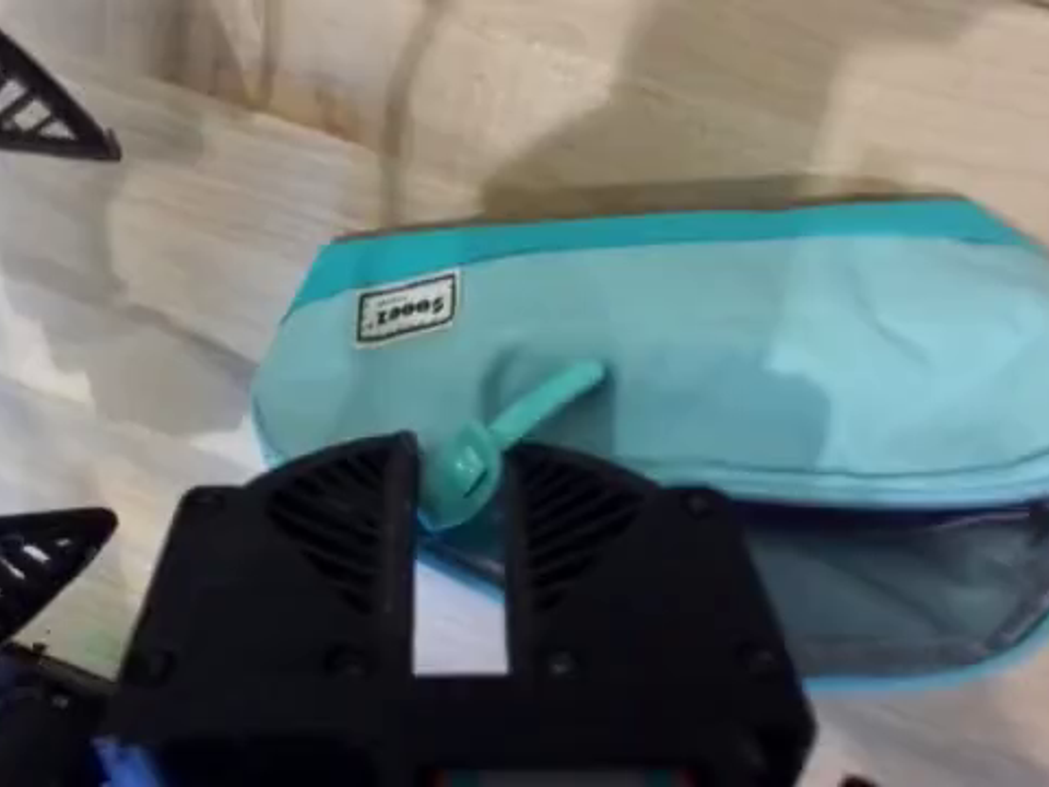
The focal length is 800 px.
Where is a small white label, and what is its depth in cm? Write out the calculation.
Location: (407, 311)
Edges: (356, 321), (458, 296)
Apparent span = √((458 − 356)² + (321 − 296)²) = 105 px
Real span ≈ 3.2 cm
Depth = focal length × real span / apparent span = 800 × 3.2 / 105 = 24.4 cm
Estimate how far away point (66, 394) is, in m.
0.33
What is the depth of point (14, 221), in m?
0.30
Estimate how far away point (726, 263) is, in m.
0.21
